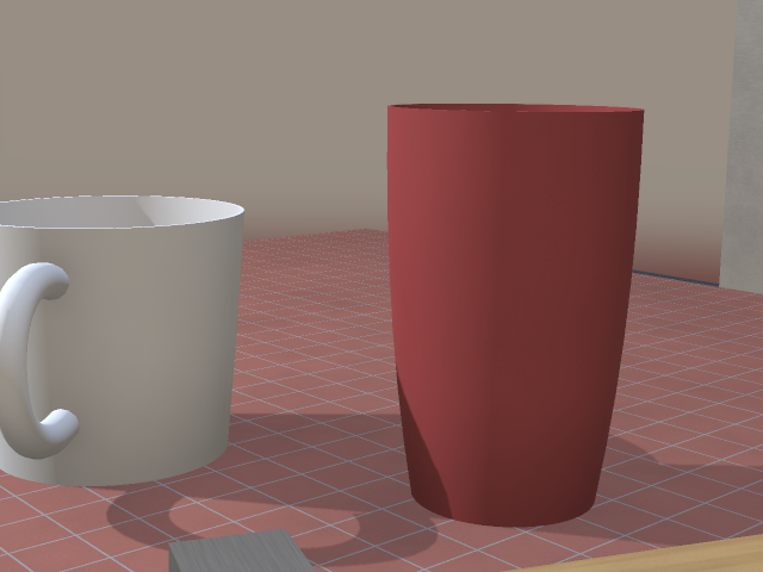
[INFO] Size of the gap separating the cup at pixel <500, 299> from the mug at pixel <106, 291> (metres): 0.051 m
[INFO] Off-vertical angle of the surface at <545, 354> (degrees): 4 deg
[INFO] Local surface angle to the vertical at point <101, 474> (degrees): 5 deg
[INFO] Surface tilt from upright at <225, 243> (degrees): 3 deg
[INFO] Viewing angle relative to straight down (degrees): 80 deg
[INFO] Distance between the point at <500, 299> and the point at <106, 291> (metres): 0.112 m
